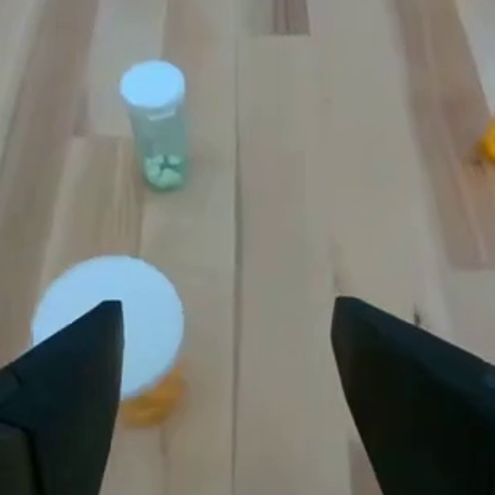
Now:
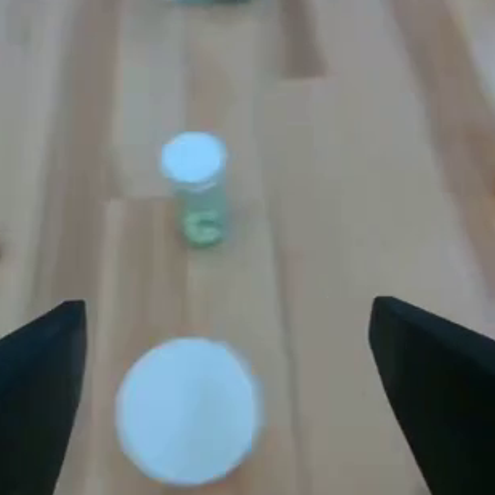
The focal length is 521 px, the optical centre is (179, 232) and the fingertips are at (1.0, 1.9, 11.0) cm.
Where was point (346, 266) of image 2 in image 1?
[306, 220]
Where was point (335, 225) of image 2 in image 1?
[301, 179]
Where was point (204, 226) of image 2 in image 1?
[166, 169]
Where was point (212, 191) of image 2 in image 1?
[169, 124]
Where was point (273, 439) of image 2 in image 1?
[210, 379]
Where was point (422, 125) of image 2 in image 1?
[402, 90]
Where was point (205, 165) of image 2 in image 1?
[160, 94]
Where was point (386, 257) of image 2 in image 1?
[349, 215]
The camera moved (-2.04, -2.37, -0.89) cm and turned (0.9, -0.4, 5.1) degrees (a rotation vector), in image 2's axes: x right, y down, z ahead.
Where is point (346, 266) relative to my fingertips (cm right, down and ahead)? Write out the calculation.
Match in image 1: (306, 220)
Lens distortion: small
Without the rotation = (306, 220) rotated by (-0.9, 0.4, -5.1) degrees = (309, 217)
Parallax in y = 217 - 266 = -49 px
Pixels from centre = 217 - 232 = -15 px
Depth = (focal length × move down - pixels from centre × move ahead) / parallax = (521 × (-2.37) - (-15) × (-0.89)) / (-49) = (-1234.77 - 13.35) / (-49) = -1248.12 / (-49) = 25.5 cm
Right of the camera = (x - centre x) × depth / focal length = (346 - 179) × 25.5 / 521 = 8.2 cm
Down from the camera = (y - centre y) × depth / focal length = (266 - 232) × 25.5 / 521 = 1.7 cm
Offset = (right, down, depth) - fingertips = (8.2, 1.7, 25.5) - (1.0, 1.9, 11.0) = (7.2, -0.2, 14.5) cm
Between the fingers? no
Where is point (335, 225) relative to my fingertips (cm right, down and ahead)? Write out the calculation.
Match in image 1: (301, 179)
Lens distortion: small
Without the rotation = (301, 179) rotated by (-0.9, 0.4, -5.1) degrees = (300, 176)
Parallax in y = 176 - 225 = -49 px
Pixels from centre = 176 - 232 = -56 px
Depth = (focal length × move down - pixels from centre × move ahead) / parallax = (521 × (-2.37) - (-56) × (-0.89)) / (-49) = (-1234.77 - 49.84) / (-49) = -1284.61 / (-49) = 26.2 cm
Right of the camera = (x - centre x) × depth / focal length = (335 - 179) × 26.2 / 521 = 7.8 cm
Down from the camera = (y - centre y) × depth / focal length = (225 - 232) × 26.2 / 521 = -0.4 cm
Offset = (right, down, depth) - fingertips = (7.8, -0.4, 26.2) - (1.0, 1.9, 11.0) = (6.8, -2.3, 15.2) cm
Between the fingers? no
